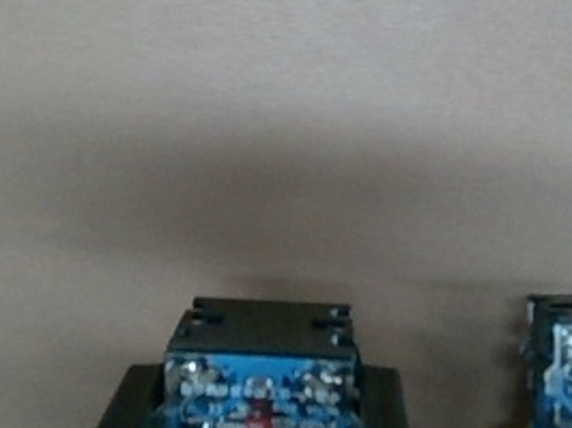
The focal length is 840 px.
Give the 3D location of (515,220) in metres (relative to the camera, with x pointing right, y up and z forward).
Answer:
(0.060, -0.002, 0.216)

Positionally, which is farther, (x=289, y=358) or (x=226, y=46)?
(x=226, y=46)

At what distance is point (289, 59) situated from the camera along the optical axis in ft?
0.694

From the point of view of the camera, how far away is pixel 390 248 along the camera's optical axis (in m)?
0.219

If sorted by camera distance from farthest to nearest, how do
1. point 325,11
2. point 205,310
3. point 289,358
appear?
point 325,11, point 205,310, point 289,358

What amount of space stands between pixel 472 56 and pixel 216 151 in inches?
2.77

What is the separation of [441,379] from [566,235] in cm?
5.0

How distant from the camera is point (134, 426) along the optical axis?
141 mm

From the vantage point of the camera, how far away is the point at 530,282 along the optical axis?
0.717ft

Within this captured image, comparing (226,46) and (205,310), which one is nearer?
(205,310)

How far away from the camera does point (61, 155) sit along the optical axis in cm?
21.9

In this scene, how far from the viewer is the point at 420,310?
221mm

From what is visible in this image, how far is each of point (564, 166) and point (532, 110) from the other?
0.055ft

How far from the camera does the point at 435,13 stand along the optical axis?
0.682 ft

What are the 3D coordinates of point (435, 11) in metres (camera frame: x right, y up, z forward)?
(0.038, 0.052, 0.208)

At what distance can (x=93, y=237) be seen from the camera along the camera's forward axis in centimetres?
22.2

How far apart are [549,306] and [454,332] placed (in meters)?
0.026

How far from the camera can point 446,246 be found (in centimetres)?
21.8

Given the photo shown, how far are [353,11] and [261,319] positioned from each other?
83mm

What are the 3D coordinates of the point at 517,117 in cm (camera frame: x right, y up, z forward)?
(6.0, 2.5, 21.1)

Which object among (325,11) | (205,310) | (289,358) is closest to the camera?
(289,358)

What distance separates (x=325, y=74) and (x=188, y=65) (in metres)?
0.036
